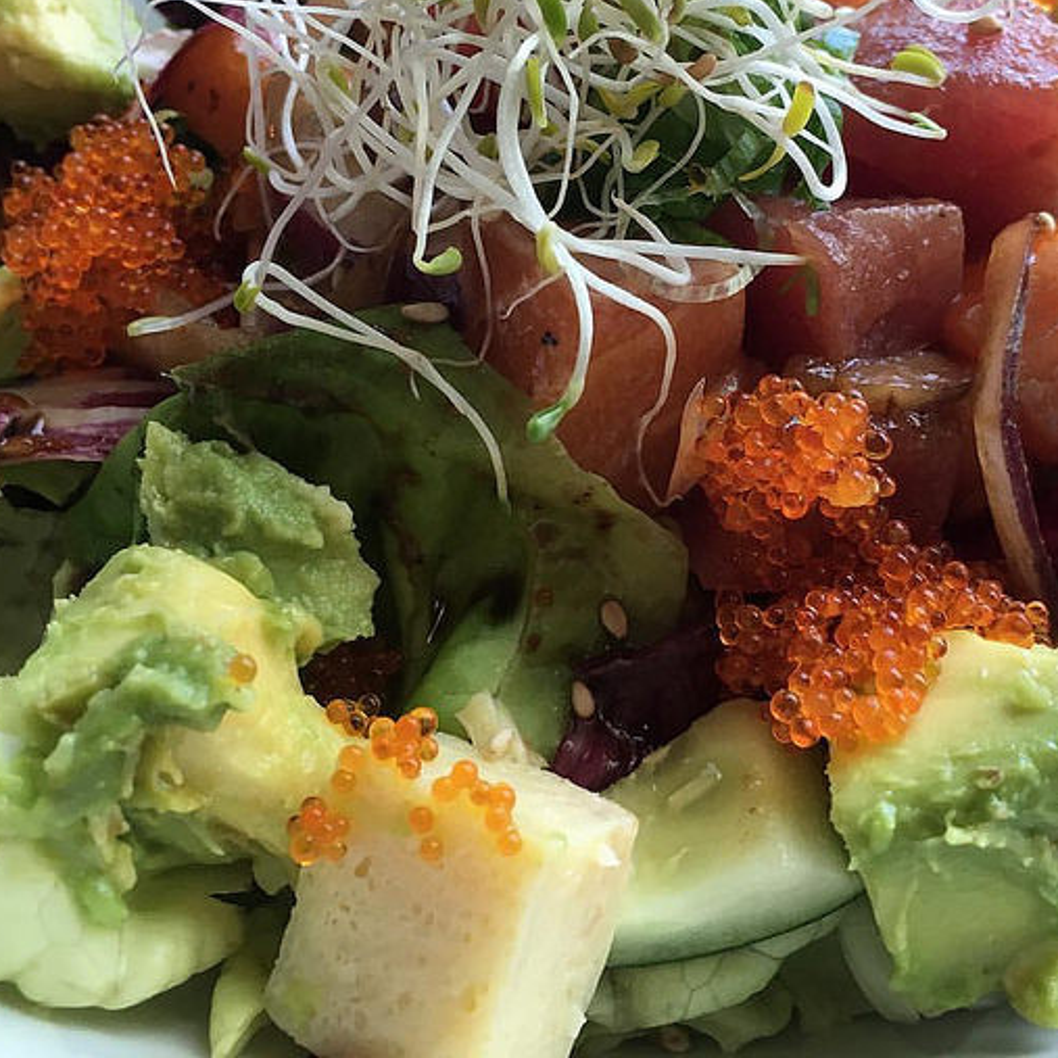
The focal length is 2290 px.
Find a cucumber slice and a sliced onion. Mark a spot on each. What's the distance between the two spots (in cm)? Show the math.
Cucumber slice: pixel (727, 842), depth ~ 20.3 cm
Sliced onion: pixel (1006, 416), depth ~ 22.2 cm
Gap across the image ~ 4.7 cm
Depth gap = 22.2 - 20.3 = 1.9 cm
Straight-line distance = sqrt(gap across the image**2 + depth gap**2) = sqrt(4.7**2 + 1.9**2) = 5.1 cm
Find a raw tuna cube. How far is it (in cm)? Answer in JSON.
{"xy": [979, 113], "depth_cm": 23.4}
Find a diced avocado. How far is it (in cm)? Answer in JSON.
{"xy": [1017, 825], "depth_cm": 19.6}
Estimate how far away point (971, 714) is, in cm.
20.2
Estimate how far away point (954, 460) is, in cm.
22.8
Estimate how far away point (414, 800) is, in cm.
19.6
